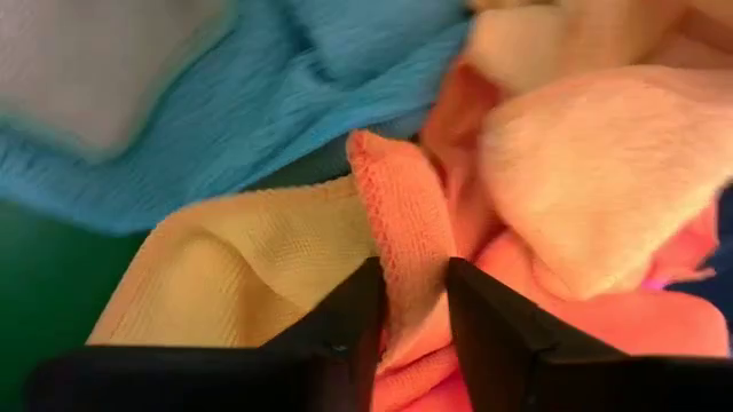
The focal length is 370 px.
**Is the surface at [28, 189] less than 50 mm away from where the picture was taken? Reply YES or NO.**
NO

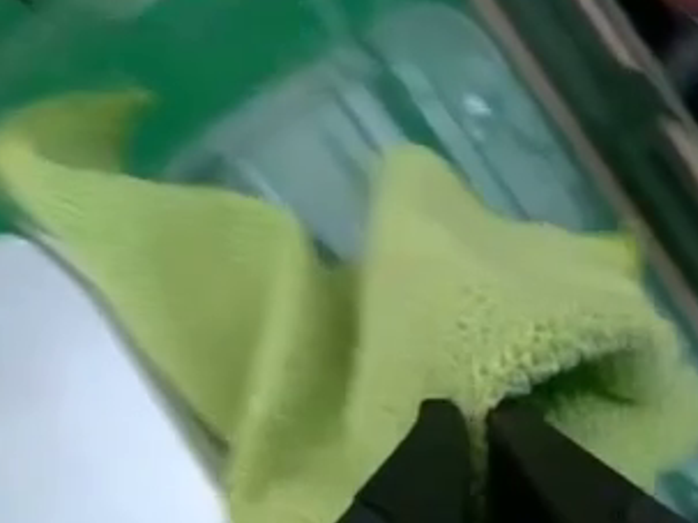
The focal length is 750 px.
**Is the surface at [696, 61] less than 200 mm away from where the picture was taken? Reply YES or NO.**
NO

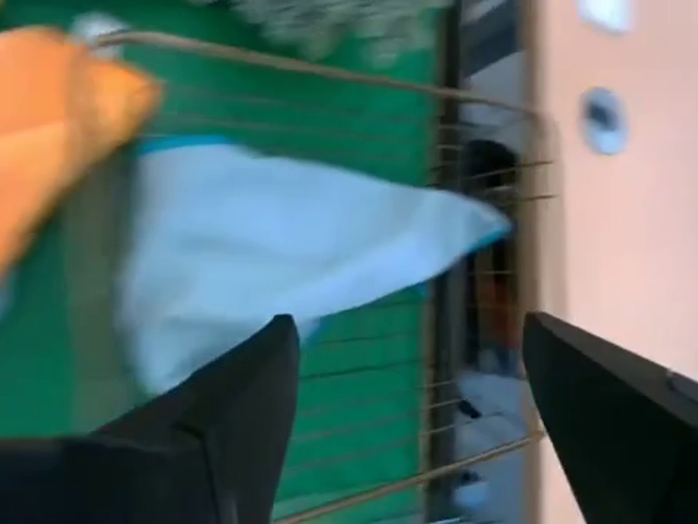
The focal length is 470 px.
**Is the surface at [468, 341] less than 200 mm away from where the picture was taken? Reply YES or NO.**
NO

